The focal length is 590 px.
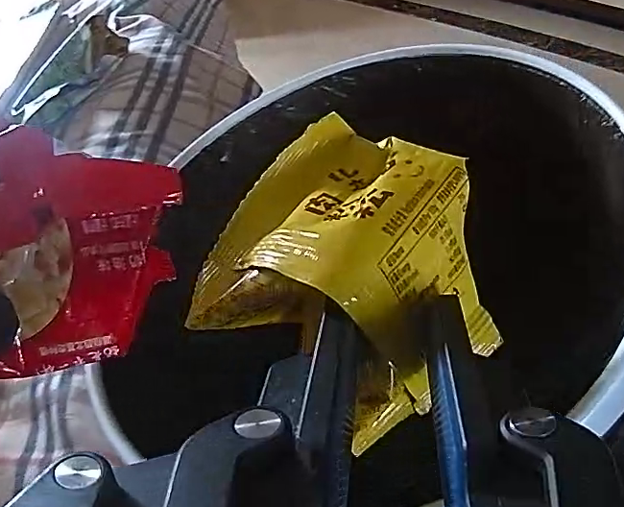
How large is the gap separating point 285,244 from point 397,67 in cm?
14.8

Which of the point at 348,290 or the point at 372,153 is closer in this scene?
the point at 348,290

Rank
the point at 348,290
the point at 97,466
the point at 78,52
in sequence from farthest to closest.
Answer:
the point at 78,52
the point at 348,290
the point at 97,466

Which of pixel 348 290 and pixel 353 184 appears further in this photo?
pixel 353 184

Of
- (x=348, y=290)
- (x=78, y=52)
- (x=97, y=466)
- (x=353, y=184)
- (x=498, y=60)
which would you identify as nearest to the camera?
(x=97, y=466)

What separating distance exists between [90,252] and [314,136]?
2.61 inches

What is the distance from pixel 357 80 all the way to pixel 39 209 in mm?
156

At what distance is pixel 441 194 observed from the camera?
4.95 inches

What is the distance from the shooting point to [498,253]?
253 millimetres

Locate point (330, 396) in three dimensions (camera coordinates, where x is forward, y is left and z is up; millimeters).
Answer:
(89, -3, -22)

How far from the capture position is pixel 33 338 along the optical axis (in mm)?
151

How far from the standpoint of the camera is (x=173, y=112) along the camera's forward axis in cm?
35.9

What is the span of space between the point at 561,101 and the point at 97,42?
32.6cm

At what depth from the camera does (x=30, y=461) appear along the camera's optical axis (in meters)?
0.20

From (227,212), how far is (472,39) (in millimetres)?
992

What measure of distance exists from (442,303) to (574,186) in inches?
5.05

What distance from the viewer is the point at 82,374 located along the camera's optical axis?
0.21 metres

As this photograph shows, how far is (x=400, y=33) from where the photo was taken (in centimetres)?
120.8

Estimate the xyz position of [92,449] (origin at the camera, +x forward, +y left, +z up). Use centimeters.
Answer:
(19.4, 7.9, -7.2)

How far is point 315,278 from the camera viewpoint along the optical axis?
0.369 feet

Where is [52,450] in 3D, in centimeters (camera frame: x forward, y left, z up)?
(20.1, 9.9, -7.7)

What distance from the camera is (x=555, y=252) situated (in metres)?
0.23

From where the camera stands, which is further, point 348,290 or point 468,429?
point 348,290
